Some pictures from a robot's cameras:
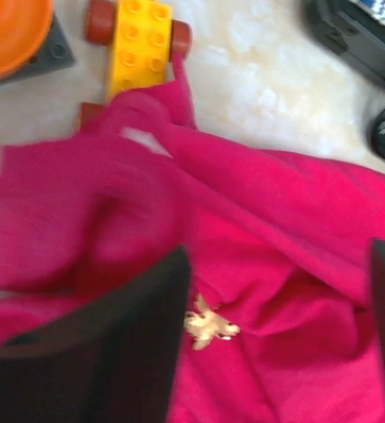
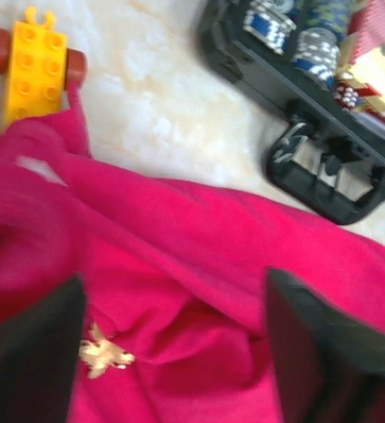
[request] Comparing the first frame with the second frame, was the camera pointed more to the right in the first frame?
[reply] no
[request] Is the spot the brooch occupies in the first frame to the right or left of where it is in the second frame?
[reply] right
